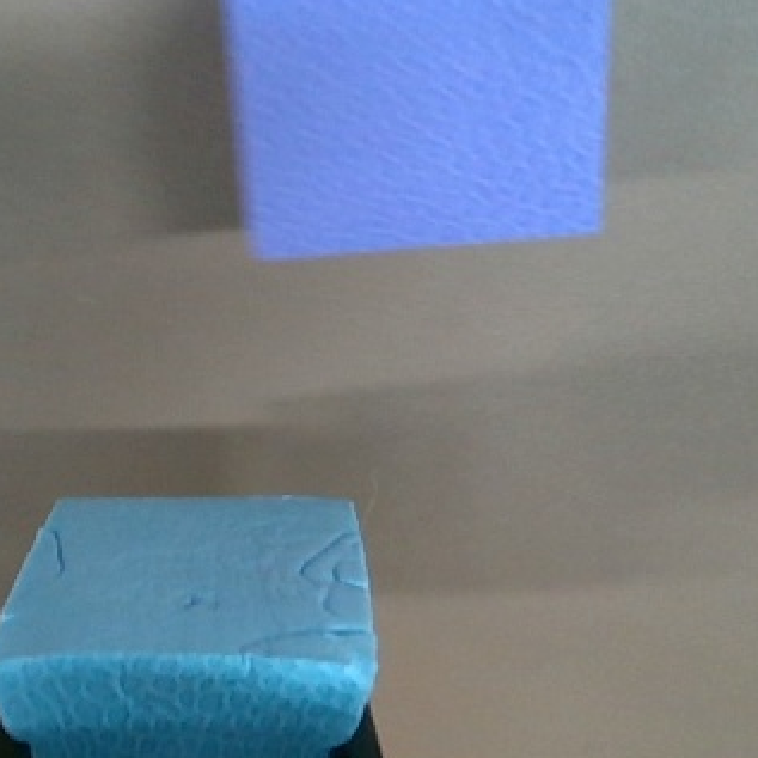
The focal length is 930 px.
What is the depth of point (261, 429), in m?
0.245
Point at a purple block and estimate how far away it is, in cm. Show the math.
Location: (414, 46)
Edges: (230, 71), (611, 33)
Span in pixels = sqrt((611 - 230)**2 + (71 - 33)**2) = 383 px
Physical span ~ 6.1 cm
Depth = focal length * physical span / span in pixels = 930 * 6.1 / 383 = 14.8 cm
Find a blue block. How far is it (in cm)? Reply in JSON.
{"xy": [185, 723], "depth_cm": 13.5}
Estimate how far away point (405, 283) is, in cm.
22.7
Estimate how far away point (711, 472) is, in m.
0.243
